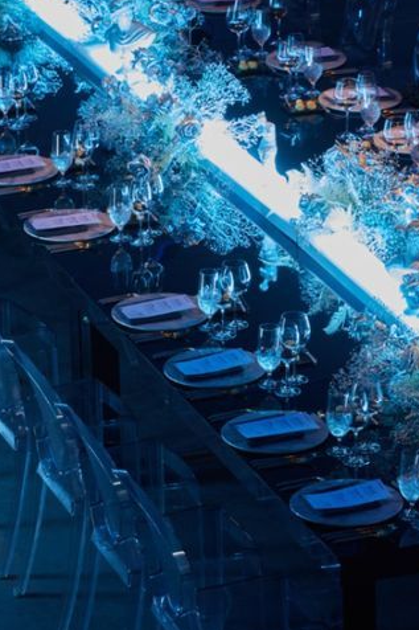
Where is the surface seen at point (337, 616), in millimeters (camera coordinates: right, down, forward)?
(282, 659, 5114)

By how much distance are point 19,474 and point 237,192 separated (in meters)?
1.03

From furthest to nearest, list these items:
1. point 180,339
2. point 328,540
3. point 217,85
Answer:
point 217,85 > point 180,339 > point 328,540

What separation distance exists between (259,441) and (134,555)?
0.41 m

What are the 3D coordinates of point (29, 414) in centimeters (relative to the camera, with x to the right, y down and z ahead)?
(-47, 26, 605)

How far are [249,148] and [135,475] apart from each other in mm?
1369

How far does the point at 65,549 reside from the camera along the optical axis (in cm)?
640

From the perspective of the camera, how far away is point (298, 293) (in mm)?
6120

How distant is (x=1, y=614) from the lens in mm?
6055

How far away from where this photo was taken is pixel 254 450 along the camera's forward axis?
536 centimetres

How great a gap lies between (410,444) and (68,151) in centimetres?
201

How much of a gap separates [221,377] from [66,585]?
0.85 meters

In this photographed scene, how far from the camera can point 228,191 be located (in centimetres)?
674

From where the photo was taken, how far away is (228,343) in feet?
19.3

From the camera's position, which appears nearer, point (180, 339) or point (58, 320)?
point (180, 339)

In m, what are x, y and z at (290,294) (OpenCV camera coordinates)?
(0.21, -0.05, 6.12)

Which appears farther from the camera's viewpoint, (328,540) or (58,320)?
(58,320)

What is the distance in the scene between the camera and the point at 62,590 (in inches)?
243

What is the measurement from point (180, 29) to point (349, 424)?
2716 mm

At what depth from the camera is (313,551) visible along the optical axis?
502cm

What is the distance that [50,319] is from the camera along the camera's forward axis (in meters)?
7.73

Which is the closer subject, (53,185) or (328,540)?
(328,540)

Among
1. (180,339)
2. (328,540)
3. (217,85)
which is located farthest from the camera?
(217,85)
